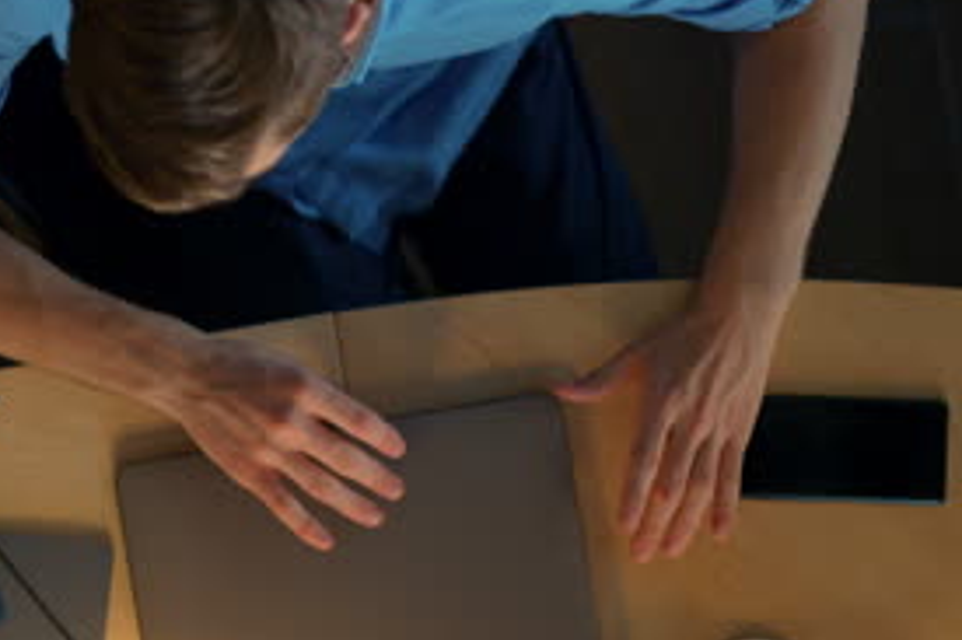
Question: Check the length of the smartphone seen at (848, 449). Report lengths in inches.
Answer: 5.9 in

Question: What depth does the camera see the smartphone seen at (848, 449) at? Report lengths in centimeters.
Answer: 169.5 cm

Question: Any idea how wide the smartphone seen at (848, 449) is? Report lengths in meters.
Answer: 0.074 m

